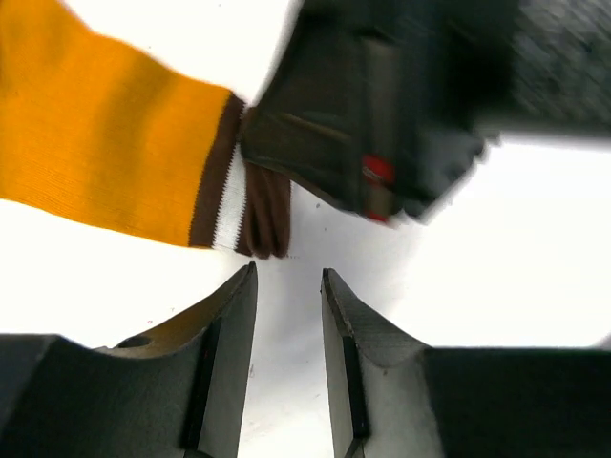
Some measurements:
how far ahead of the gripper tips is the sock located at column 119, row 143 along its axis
roughly 54 mm

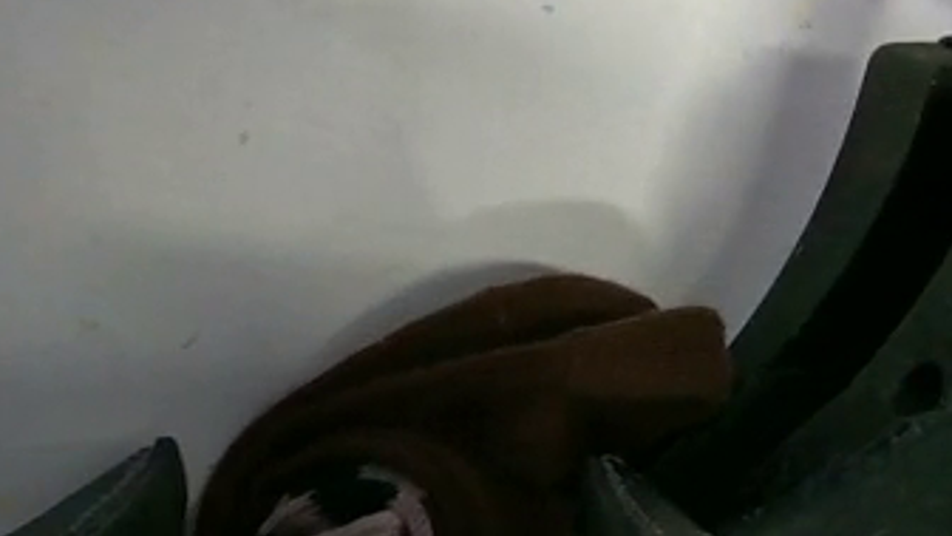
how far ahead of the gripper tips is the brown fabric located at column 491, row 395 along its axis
roughly 13 mm

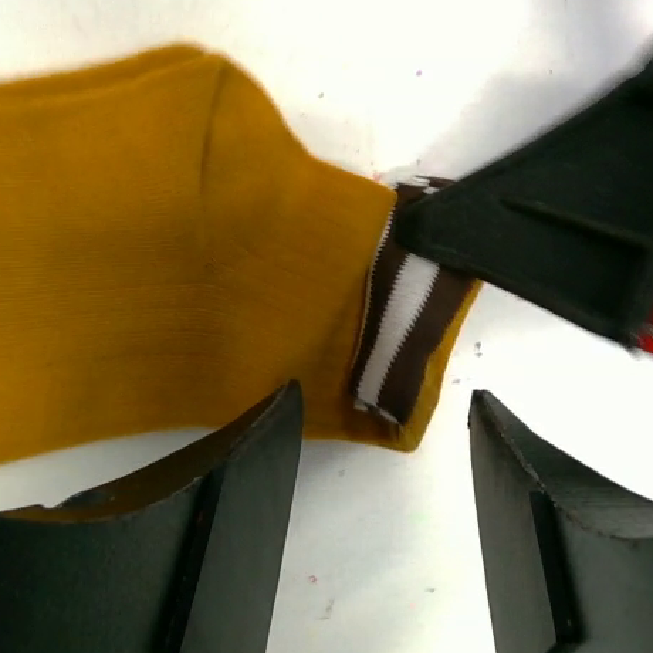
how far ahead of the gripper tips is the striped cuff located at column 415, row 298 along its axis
roughly 36 mm

